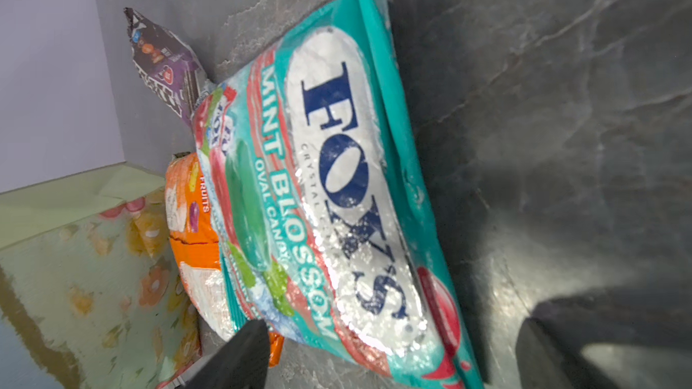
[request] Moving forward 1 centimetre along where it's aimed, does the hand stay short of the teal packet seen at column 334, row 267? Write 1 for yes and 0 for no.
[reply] 1
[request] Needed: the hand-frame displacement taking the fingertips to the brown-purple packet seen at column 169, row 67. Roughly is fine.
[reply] 16 centimetres to the left, 3 centimetres up and 18 centimetres forward.
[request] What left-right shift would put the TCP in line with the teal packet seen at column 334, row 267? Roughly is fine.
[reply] 2 centimetres to the left.
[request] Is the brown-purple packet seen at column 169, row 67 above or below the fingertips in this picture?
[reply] Above.
